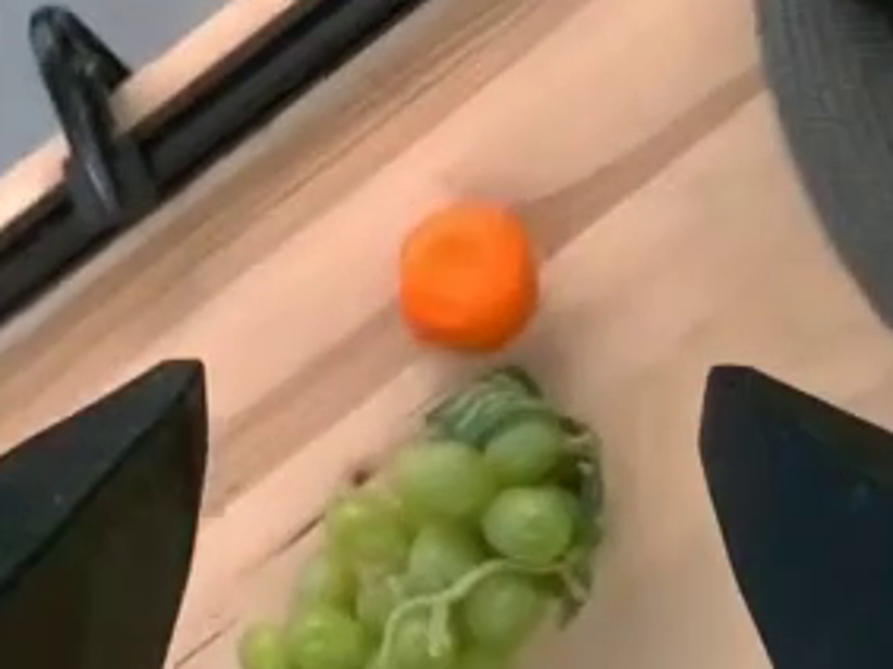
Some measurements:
* **width of the orange fruit:** 3.9 centimeters
* **the orange fruit camera distance:** 29.3 centimeters
